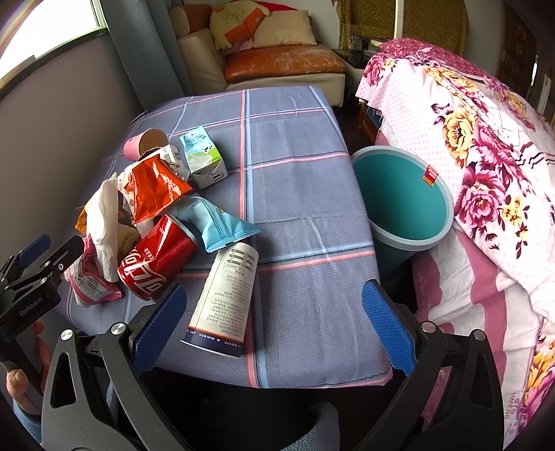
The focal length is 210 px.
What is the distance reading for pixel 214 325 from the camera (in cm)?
15.6

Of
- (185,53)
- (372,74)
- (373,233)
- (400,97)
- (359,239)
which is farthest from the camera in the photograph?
(185,53)

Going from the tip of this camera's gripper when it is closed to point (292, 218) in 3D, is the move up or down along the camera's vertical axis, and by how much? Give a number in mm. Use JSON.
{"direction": "up", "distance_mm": 43}

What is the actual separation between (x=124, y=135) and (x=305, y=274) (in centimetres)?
62.1

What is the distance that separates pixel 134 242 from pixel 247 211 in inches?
6.13

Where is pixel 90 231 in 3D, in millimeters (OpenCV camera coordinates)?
(-238, 9, 201)

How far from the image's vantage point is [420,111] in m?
0.356

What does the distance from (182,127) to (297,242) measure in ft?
1.250

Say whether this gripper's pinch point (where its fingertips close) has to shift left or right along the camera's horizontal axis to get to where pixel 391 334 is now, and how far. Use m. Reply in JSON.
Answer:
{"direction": "right", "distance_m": 0.048}

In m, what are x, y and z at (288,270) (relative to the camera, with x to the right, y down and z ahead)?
(0.016, 0.051, 0.229)

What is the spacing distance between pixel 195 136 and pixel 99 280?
277 mm

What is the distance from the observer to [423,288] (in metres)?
0.435

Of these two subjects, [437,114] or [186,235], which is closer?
[186,235]

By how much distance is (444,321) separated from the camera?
0.940ft

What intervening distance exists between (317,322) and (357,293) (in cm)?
5.2

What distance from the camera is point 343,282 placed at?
8.38 inches

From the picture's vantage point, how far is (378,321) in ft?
0.273

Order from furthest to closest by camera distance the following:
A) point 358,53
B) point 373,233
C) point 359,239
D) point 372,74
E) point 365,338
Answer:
1. point 358,53
2. point 372,74
3. point 373,233
4. point 359,239
5. point 365,338

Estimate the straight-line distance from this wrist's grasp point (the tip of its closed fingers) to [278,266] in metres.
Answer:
0.104

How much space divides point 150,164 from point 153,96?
2.483 feet

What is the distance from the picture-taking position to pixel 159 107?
0.525 metres

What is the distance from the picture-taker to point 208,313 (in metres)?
0.162

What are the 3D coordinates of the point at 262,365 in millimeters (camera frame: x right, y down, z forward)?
(-11, 139, 177)

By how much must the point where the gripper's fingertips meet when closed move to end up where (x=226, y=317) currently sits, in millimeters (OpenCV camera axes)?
(-41, 42, 35)

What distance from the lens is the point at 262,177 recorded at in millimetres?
303

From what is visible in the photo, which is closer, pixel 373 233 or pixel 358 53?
pixel 373 233
